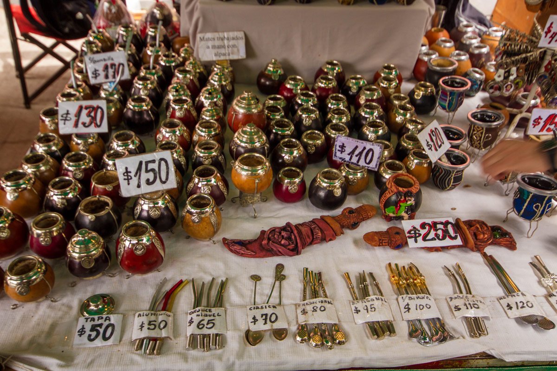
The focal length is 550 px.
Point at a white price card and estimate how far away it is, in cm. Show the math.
Pixel: (145, 173)
Opposite edges: (118, 178), (175, 169)
Apparent size = sqrt((175 - 118)**2 + (178 - 169)**2) = 58 px
Physical size ~ 10.0 cm
Depth = focal length * physical size / apparent size = 550 * 10.0 / 58 = 94.8 cm
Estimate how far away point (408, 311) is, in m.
0.921
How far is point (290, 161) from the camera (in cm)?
114.7
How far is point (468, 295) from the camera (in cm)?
95.3
